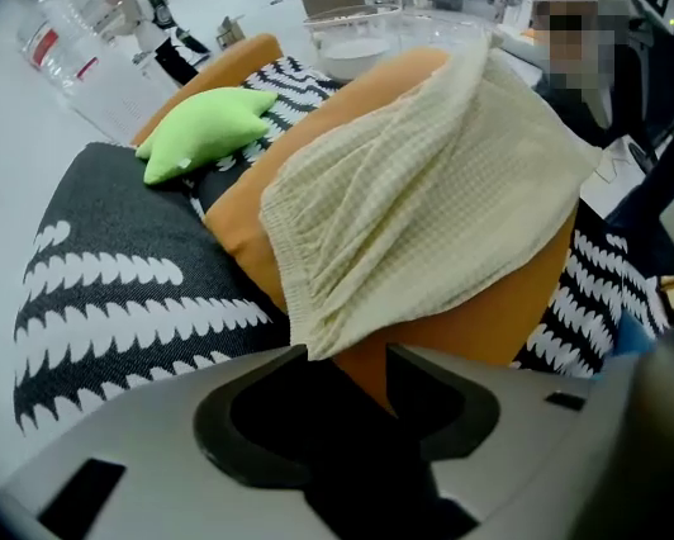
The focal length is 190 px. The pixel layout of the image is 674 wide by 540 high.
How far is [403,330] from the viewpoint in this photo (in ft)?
0.486

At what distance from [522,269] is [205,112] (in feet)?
1.787

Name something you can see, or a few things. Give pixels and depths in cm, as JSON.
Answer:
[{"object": "shorts", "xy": [435, 203], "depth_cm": 12.7}, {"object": "orange cushion", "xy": [483, 312], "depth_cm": 12.3}]

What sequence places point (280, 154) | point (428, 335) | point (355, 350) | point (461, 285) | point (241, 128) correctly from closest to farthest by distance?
point (461, 285)
point (428, 335)
point (355, 350)
point (280, 154)
point (241, 128)

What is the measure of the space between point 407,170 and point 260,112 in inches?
19.13

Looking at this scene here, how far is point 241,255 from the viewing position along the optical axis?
0.197m

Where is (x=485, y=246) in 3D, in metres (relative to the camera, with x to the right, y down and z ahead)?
(0.105, -0.015, 0.114)

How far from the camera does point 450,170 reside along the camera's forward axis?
119 millimetres

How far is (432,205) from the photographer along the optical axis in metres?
0.126

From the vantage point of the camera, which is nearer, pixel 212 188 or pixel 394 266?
pixel 394 266

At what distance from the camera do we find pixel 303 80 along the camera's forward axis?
416 mm

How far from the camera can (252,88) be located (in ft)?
1.396

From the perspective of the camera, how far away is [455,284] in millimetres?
109

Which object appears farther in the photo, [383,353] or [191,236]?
[191,236]

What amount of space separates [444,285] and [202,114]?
1.638 ft

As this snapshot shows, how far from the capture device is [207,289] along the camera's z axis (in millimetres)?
209

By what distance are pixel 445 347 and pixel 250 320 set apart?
0.213m

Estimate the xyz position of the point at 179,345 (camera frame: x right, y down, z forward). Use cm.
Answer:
(-13.2, 6.6, 13.2)
